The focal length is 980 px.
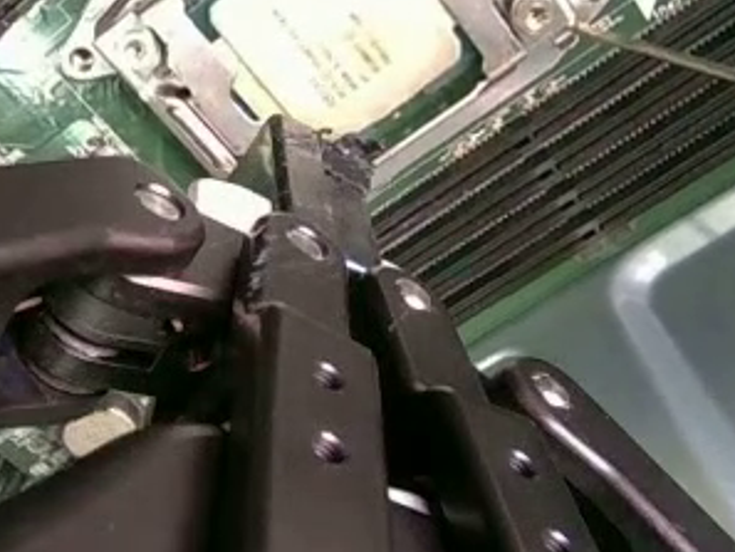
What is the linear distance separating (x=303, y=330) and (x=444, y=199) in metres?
0.14

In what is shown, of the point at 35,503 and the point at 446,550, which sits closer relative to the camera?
the point at 35,503

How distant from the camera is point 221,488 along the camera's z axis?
0.267ft

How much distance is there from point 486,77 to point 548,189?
3.5 centimetres

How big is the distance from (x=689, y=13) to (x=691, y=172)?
0.04 metres

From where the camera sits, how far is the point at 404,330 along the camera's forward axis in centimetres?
12.0

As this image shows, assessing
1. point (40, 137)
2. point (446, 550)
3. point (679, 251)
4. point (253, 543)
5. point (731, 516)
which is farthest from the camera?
point (679, 251)

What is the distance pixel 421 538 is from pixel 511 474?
0.034ft

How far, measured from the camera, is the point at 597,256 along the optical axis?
0.25m

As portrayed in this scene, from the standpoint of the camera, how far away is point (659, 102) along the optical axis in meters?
0.23

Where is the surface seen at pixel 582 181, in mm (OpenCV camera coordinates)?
(49, -22, 234)

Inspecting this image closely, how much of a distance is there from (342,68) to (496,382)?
3.94 inches

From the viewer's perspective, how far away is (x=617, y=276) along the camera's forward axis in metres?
0.25

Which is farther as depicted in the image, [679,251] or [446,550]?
[679,251]

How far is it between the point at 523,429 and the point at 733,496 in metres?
0.10

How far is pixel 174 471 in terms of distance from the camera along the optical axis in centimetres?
8.2

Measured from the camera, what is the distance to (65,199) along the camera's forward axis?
101 millimetres

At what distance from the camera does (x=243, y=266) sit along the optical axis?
0.397 feet

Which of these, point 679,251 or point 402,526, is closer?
point 402,526

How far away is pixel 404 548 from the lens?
0.09 metres

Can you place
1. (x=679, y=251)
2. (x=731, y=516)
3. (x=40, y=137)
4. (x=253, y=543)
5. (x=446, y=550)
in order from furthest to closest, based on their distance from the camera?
(x=679, y=251)
(x=40, y=137)
(x=731, y=516)
(x=446, y=550)
(x=253, y=543)

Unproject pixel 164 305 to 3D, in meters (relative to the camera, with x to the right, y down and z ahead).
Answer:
(-0.023, 0.003, 0.110)

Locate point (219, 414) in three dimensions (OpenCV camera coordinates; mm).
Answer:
(-15, 14, 98)
